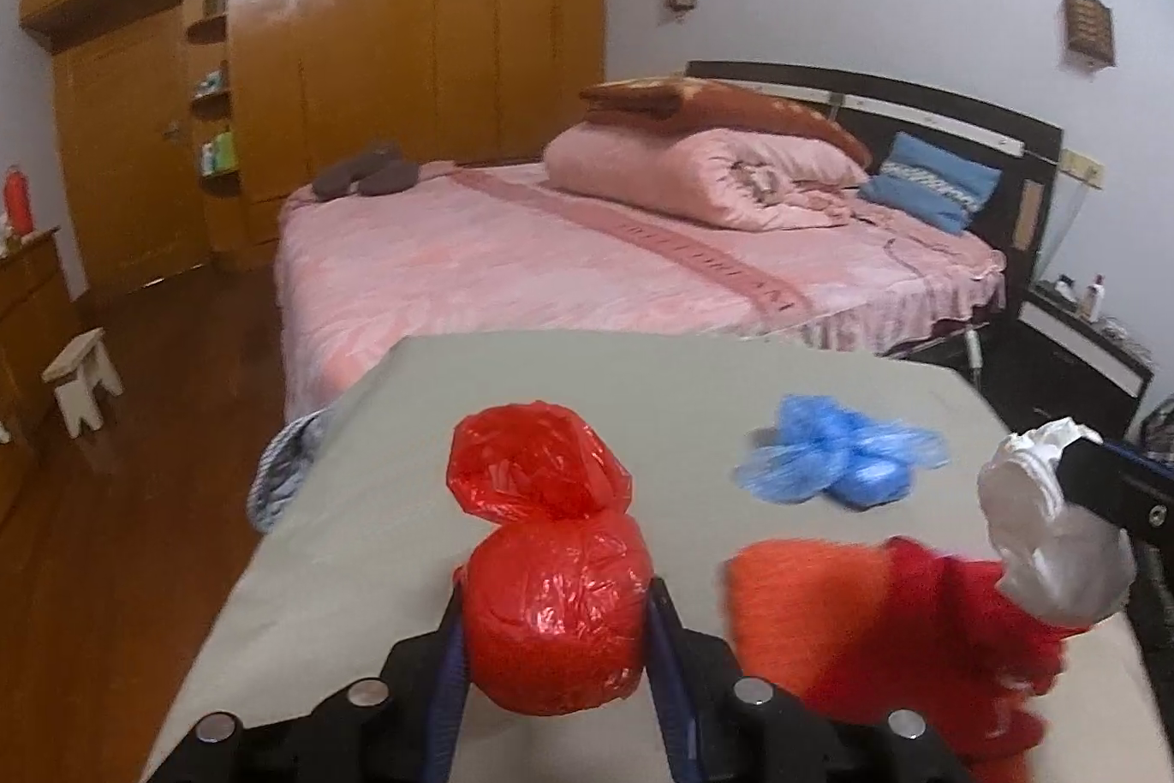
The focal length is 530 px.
- width of the knotted red plastic bag at (556,587): 4.1 centimeters
- further back: the knotted red plastic bag at (556,587) or the blue plastic bag at (826,448): the blue plastic bag
